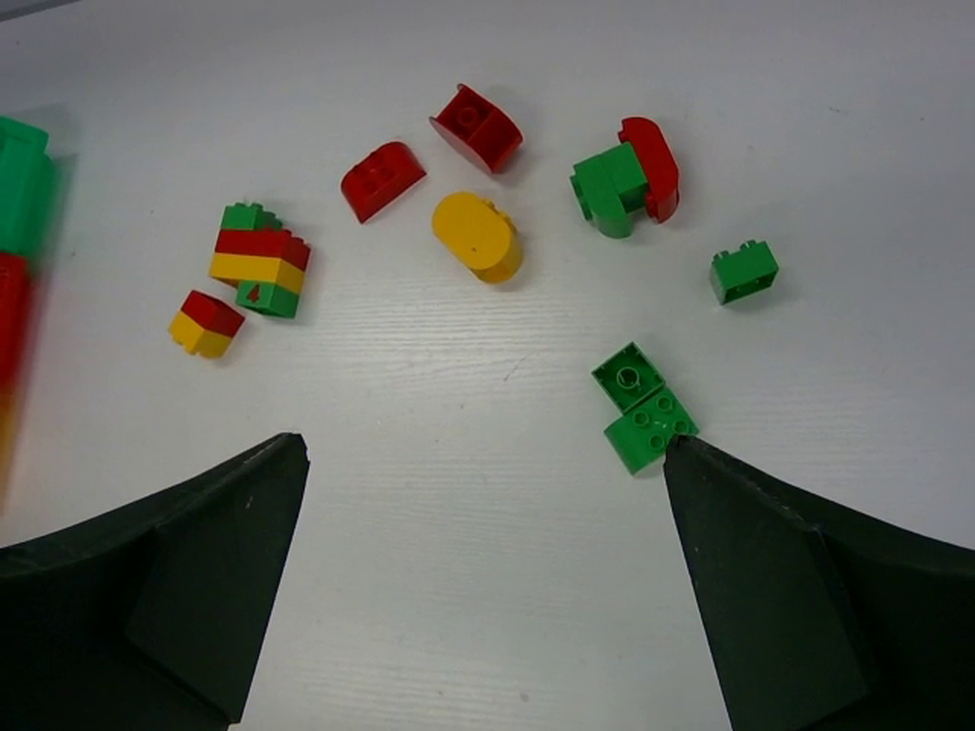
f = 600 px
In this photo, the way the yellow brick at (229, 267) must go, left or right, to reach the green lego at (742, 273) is right.
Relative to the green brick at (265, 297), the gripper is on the right.
